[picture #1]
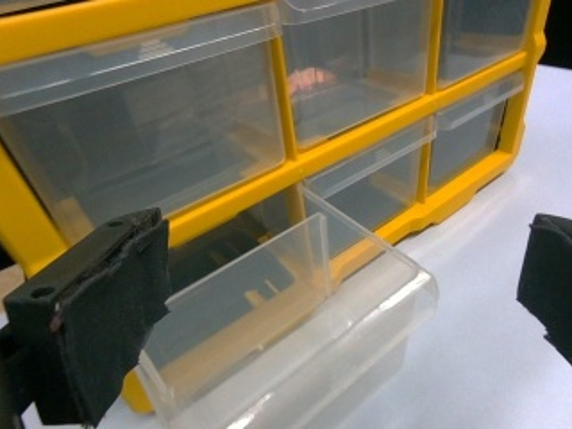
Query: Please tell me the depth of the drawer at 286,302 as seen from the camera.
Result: 9.3 inches
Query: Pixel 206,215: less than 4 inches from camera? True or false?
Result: false
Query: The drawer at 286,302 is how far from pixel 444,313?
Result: 4.4 inches
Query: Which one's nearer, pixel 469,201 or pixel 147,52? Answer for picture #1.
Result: pixel 147,52
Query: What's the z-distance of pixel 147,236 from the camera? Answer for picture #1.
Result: 3.4 inches
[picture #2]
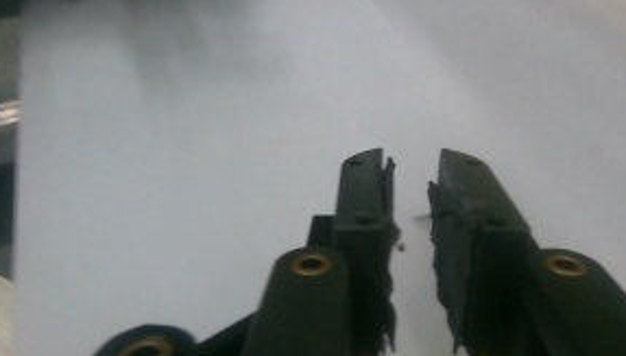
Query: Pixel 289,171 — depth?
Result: 8.0 inches
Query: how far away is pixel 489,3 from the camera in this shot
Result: 10.1 inches
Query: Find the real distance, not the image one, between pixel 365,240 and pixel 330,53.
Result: 7.3 inches
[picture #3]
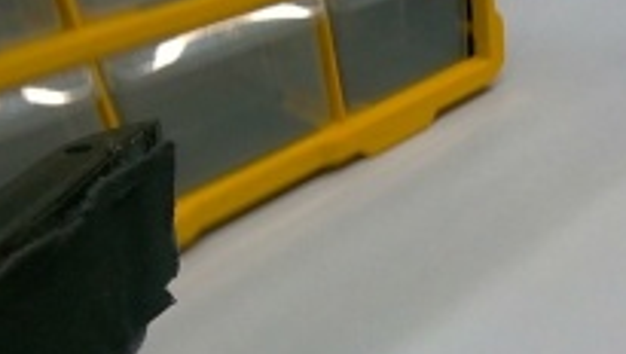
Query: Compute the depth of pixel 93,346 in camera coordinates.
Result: 3.2 inches
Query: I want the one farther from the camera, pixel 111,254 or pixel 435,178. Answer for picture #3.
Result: pixel 435,178
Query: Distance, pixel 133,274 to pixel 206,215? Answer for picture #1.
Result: 4.6 inches
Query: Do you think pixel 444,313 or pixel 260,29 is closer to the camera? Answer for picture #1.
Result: pixel 260,29
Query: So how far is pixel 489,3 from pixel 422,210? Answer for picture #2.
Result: 5.7 inches
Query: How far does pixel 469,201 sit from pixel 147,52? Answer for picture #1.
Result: 12.1 inches
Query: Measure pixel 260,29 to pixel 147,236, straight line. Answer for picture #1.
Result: 4.7 inches
